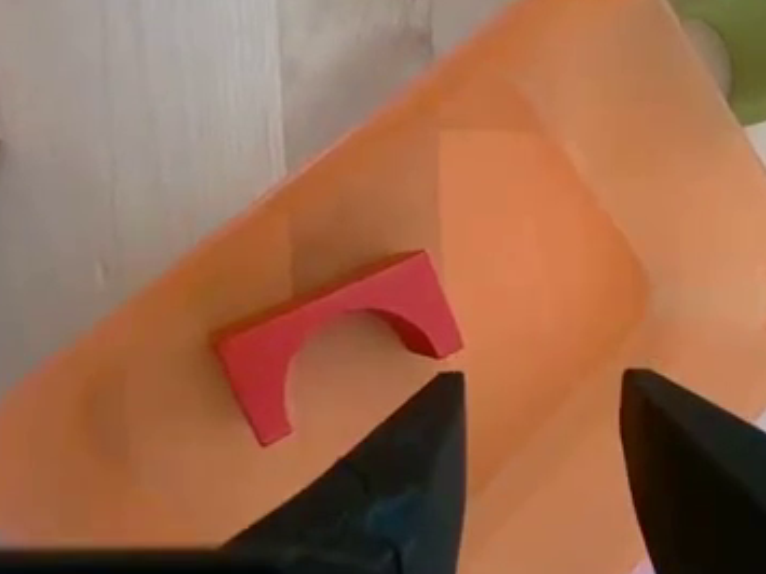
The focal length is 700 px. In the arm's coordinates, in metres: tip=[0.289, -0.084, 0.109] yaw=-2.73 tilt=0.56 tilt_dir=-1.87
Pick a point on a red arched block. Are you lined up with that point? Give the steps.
Red arched block: at (393, 288)
Where the gripper would land: (366, 371)
Error right in the image ~ -0.002 m
Error up in the image ~ 0.024 m
Image right, in the arm's axes = (cos(yaw), sin(yaw)) = (cos(-2.73), sin(-2.73)) = (-0.916, -0.400)
Image up, in the arm's axes = (-sin(yaw), cos(yaw)) = (0.400, -0.916)
Move = error right * image right + error up * image up = -0.002 * (-0.916, -0.400) + 0.024 * (0.400, -0.916) = (0.011, -0.021) m
Target = tip + move = (0.289, -0.084) + (0.011, -0.021) = (0.300, -0.105) m
Distance to move = sqrt(0.011**2 + (-0.021)**2) = 0.024 m
Lined up (within 0.02 m)? 0.024 >= 0.02, so no
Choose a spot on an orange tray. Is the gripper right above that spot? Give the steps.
Orange tray: at (555, 165)
Where the gripper would land: (366, 371)
Error right in the image ~ 0.064 m
Error up in the image ~ 0.070 m
Image right, in the arm's axes = (cos(yaw), sin(yaw)) = (cos(-2.73), sin(-2.73)) = (-0.916, -0.400)
Image up, in the arm's axes = (-sin(yaw), cos(yaw)) = (0.400, -0.916)
Move = error right * image right + error up * image up = 0.064 * (-0.916, -0.400) + 0.070 * (0.400, -0.916) = (-0.031, -0.090) m
Target = tip + move = (0.289, -0.084) + (-0.031, -0.090) = (0.258, -0.174) m
Distance to move = sqrt((-0.031)**2 + (-0.090)**2) = 0.095 m
Lined up (within 0.02 m)? 0.095 >= 0.02, so no
